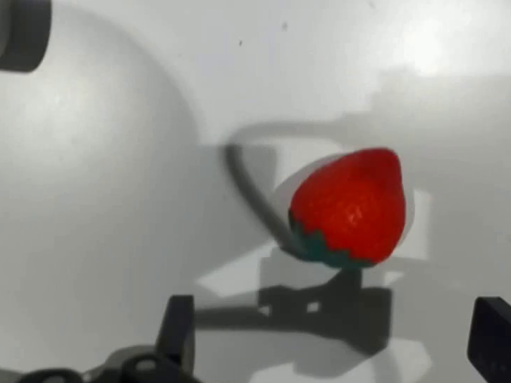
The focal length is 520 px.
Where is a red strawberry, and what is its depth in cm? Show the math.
Pixel: (349, 205)
Endpoints: (289, 219), (405, 202)
Span in the image = √((405 − 289)² + (219 − 202)²) = 117 px
Actual span ≈ 4.4 cm
Depth = focal length × actual span / span in the image = 520 × 4.4 / 117 = 19.6 cm
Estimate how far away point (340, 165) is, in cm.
19.8
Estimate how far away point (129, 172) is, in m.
0.229
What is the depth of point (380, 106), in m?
0.219
